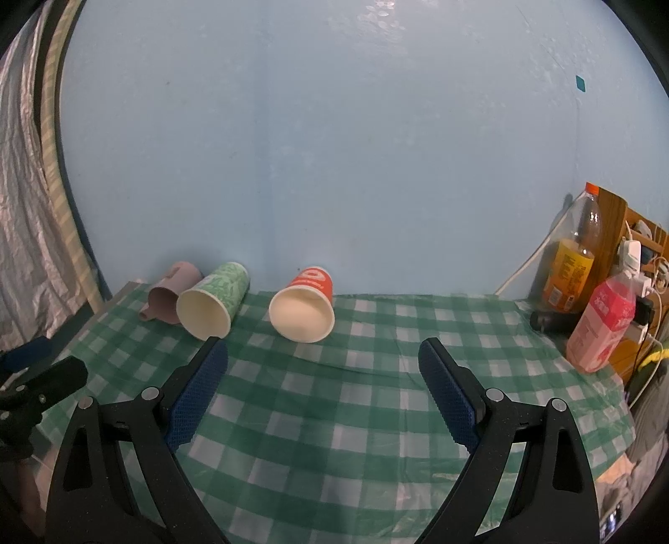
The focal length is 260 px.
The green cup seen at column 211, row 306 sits 33.4 centimeters from the camera.
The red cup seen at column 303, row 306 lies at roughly 34.1 centimeters from the camera.
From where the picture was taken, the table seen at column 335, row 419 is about 24.4 centimeters away.
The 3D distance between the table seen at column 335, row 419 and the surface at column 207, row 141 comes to 41.8 centimeters.
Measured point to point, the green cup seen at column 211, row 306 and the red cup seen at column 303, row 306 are 13.0 centimeters apart.
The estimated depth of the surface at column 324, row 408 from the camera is 25.6 centimeters.
